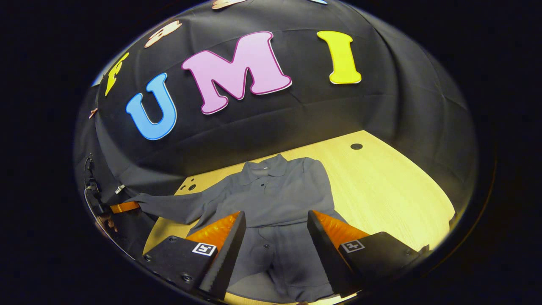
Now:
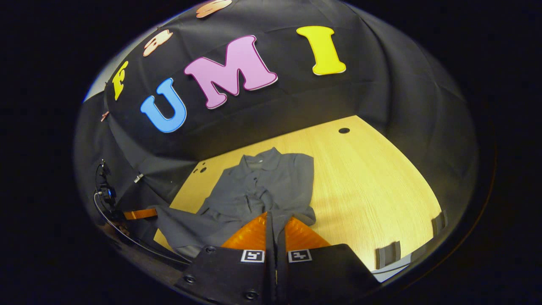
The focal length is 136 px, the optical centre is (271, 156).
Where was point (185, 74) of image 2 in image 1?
[182, 69]
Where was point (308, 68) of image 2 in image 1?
[325, 75]
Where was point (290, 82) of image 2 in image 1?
[304, 89]
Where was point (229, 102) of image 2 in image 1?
[230, 107]
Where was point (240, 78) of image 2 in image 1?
[247, 79]
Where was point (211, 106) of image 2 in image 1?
[207, 111]
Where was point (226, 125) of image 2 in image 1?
[223, 135]
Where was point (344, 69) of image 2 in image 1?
[359, 80]
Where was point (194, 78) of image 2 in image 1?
[192, 74]
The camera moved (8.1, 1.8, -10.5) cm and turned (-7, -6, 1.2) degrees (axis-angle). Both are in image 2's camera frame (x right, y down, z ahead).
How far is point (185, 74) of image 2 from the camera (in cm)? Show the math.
In image 1: (182, 69)
Lens distortion: too large to triangulate
Depth ≈ 41.1 cm
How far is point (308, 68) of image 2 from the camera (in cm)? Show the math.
In image 1: (325, 75)
Lens distortion: too large to triangulate
Depth ≈ 44.5 cm
